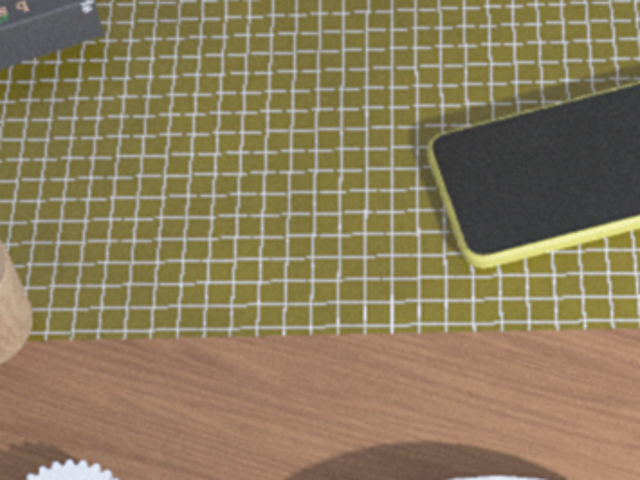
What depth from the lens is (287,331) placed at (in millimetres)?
743

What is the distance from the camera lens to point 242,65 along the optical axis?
823 millimetres

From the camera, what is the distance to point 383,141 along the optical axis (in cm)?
79.2

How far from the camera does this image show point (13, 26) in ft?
2.667

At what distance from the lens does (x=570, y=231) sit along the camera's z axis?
0.748 meters
